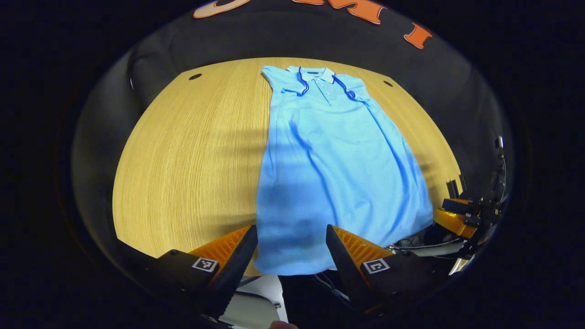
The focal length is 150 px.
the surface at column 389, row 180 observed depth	22.2cm
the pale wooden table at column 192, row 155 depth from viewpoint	22.0cm
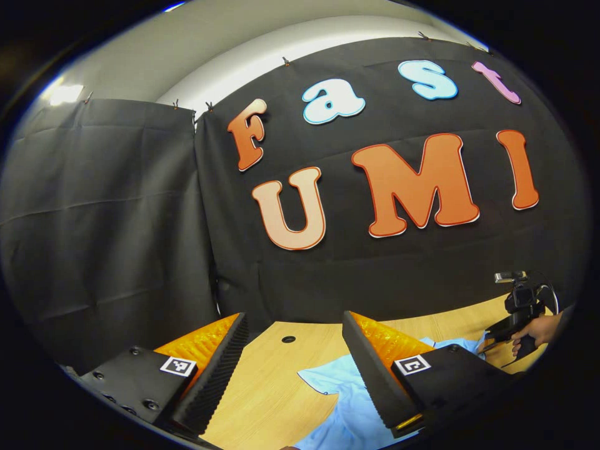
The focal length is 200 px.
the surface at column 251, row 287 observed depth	87.9cm
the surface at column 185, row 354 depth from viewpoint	7.2cm
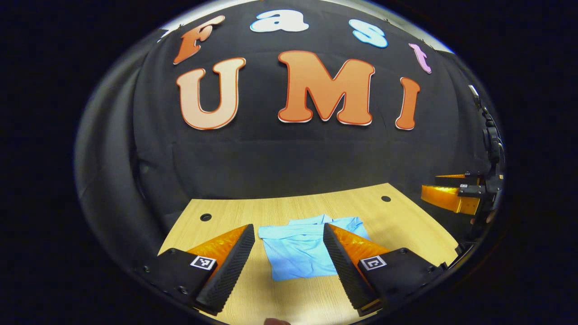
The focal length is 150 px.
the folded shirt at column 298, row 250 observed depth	37.6cm
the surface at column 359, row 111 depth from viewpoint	47.1cm
